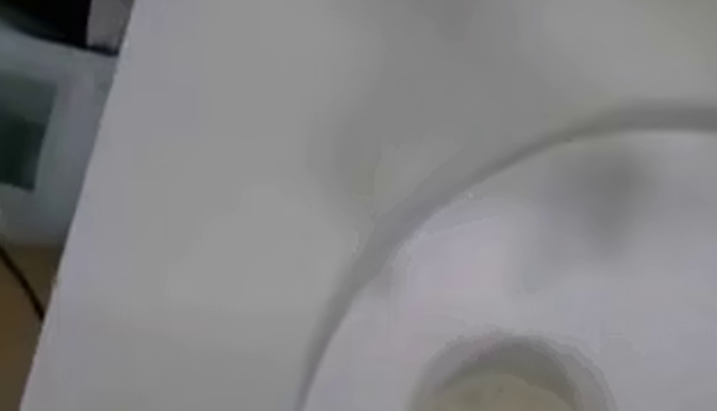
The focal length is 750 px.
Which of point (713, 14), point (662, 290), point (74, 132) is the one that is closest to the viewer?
point (662, 290)

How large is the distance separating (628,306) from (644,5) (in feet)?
0.47

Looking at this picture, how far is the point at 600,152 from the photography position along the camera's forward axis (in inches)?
12.37

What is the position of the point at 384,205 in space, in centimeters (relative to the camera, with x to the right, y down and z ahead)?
(1.3, 0.0, 34.0)

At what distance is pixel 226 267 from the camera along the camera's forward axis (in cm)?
34.2

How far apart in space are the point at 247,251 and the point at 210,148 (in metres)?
0.05

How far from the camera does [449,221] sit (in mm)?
314

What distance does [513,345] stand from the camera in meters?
0.31

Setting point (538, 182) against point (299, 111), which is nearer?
point (538, 182)

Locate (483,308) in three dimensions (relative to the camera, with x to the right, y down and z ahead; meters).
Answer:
(0.054, 0.044, 0.316)

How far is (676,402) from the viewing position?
0.30 metres

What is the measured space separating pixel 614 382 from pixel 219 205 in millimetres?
189

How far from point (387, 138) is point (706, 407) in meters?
0.18

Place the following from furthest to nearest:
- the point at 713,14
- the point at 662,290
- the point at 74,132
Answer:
the point at 74,132
the point at 713,14
the point at 662,290

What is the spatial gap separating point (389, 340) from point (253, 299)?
6.4 centimetres

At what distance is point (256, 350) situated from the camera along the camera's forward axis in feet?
1.09

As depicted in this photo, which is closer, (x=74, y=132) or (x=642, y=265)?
(x=642, y=265)

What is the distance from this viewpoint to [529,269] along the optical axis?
0.32 m

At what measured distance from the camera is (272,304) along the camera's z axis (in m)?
0.34

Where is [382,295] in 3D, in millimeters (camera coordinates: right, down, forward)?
(11, 37, 312)

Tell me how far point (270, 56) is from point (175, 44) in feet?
0.14

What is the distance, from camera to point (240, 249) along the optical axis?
34.3 centimetres

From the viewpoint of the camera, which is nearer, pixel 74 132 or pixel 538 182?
pixel 538 182
